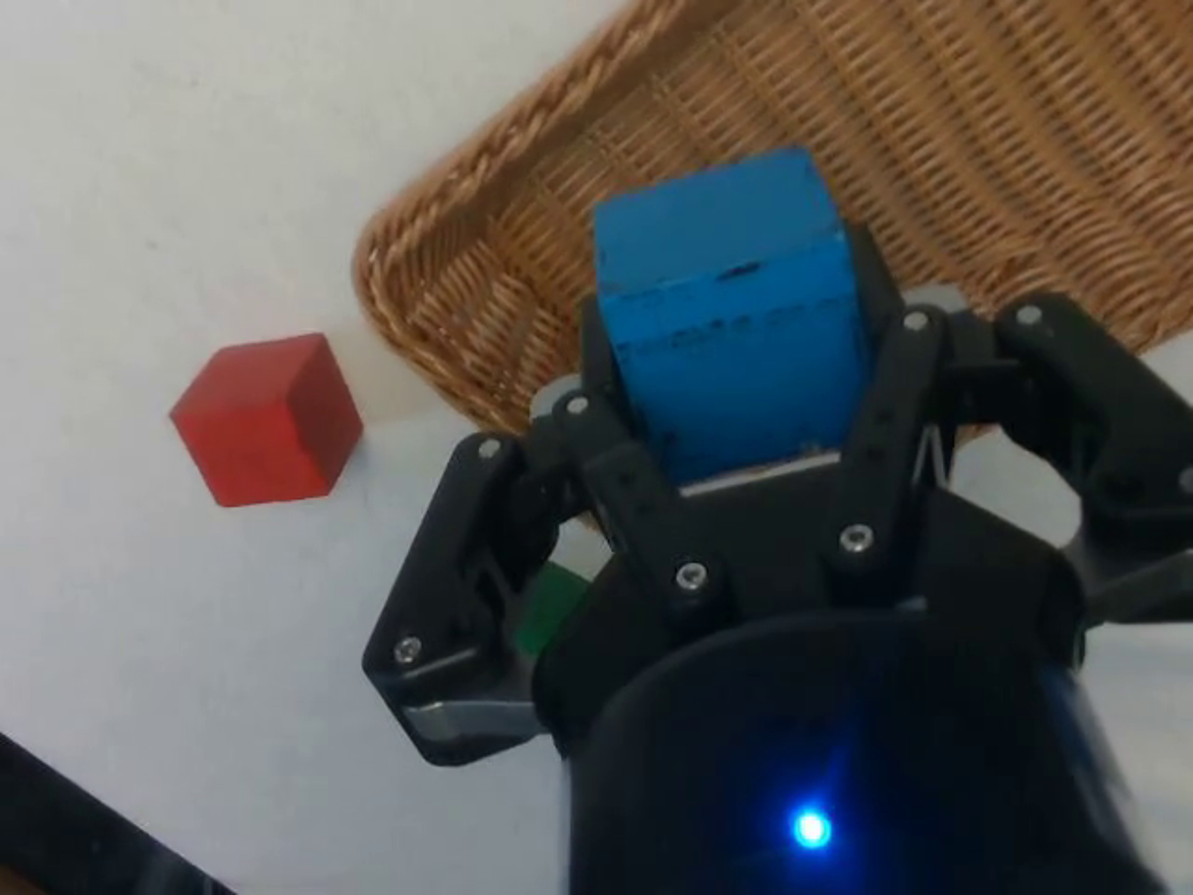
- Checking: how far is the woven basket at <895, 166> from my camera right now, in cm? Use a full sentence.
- Looking through the camera, the woven basket at <895, 166> is about 39.0 cm away.
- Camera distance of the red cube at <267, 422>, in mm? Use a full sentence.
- From the viewpoint of this photo, the red cube at <267, 422> is 437 mm away.
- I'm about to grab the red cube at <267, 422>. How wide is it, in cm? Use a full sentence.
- For the red cube at <267, 422>, the width is 7.4 cm.
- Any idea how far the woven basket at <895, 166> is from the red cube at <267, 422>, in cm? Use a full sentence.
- The estimated distance from the red cube at <267, 422> to the woven basket at <895, 166> is 24.9 cm.
